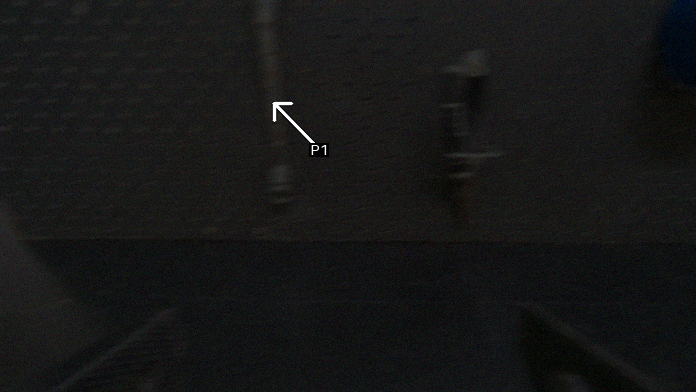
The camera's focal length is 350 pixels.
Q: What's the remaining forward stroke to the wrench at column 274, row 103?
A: 9.4 in
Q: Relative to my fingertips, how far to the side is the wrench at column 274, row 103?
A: Left by 2.9 in
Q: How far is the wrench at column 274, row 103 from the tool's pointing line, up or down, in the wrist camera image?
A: Up by 0.4 in
